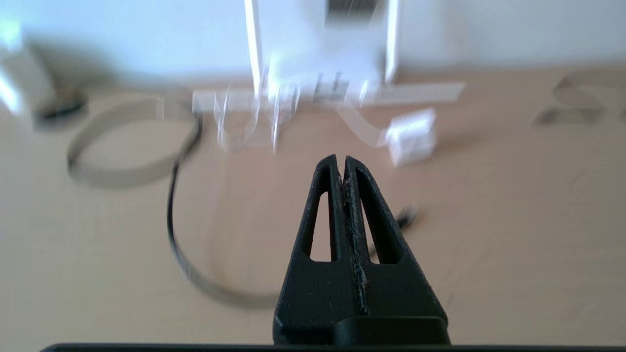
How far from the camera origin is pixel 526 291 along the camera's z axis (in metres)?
0.318

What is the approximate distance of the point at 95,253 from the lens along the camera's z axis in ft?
1.174

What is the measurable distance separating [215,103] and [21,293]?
369mm

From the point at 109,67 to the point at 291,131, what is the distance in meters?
0.406

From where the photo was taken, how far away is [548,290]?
0.318 meters

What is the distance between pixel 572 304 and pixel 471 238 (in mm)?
106

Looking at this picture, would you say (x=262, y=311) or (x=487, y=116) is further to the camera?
(x=487, y=116)

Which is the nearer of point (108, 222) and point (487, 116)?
point (108, 222)

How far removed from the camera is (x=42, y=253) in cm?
36.0

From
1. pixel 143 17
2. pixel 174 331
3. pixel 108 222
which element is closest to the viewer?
pixel 174 331

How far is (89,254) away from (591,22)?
34.10 inches

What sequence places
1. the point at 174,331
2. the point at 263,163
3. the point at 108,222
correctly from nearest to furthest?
the point at 174,331
the point at 108,222
the point at 263,163

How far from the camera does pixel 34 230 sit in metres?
0.382

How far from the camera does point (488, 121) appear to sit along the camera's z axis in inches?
20.25

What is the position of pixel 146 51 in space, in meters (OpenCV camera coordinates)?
(-0.308, -0.240, 0.601)

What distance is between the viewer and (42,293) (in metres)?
0.331

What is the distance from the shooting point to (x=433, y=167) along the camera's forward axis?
0.442 meters

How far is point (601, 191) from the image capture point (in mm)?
406

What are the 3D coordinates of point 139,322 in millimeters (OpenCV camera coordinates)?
(-166, 140, 309)

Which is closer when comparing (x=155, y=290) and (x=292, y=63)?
(x=155, y=290)

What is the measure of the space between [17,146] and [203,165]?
0.990ft

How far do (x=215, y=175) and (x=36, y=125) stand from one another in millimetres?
349

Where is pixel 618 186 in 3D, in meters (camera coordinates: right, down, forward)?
(0.403, 0.010, 0.414)
